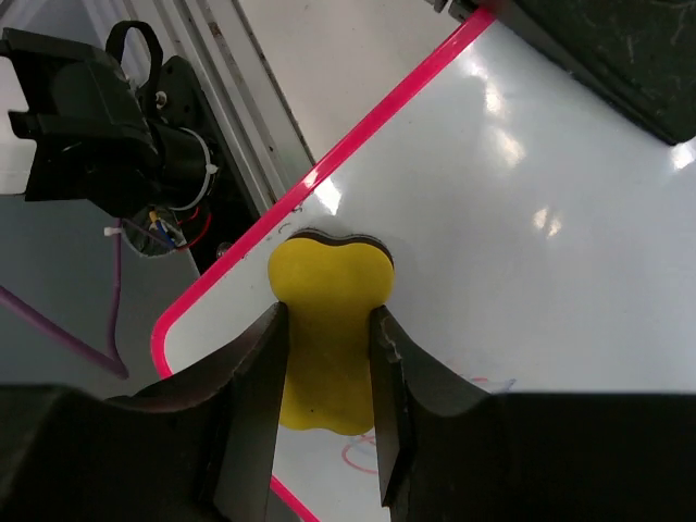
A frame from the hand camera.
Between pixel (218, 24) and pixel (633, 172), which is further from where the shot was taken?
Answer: Pixel (218, 24) is further away.
